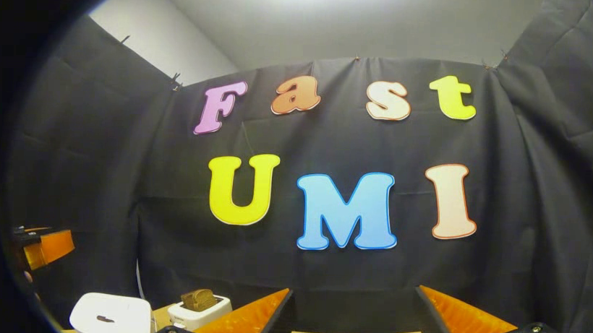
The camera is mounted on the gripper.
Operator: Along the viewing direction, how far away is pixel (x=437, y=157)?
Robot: 73.5 cm
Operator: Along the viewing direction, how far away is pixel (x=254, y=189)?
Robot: 88.7 cm
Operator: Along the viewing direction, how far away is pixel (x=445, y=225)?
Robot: 63.5 cm
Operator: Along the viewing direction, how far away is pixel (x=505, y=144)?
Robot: 61.5 cm
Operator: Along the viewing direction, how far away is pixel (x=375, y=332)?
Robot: 57.0 cm
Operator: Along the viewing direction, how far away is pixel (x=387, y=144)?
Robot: 81.1 cm
